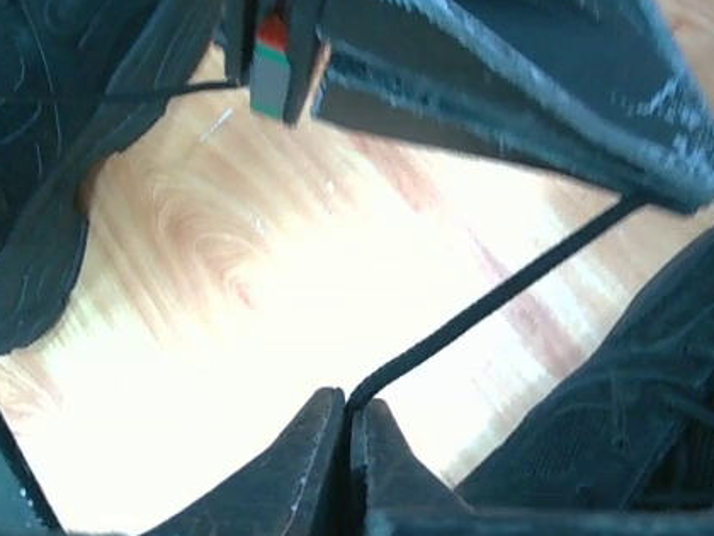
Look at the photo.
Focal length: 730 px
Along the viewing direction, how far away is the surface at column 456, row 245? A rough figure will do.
29 centimetres or so.

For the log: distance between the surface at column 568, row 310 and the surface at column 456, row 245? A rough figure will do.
About 5 centimetres apart.

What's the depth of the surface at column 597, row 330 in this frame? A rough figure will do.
It's about 26 centimetres away.

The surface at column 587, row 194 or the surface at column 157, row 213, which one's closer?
The surface at column 587, row 194 sits closer.

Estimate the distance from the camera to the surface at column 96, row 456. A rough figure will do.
Approximately 38 centimetres.

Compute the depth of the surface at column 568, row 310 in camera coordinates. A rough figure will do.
About 27 centimetres.

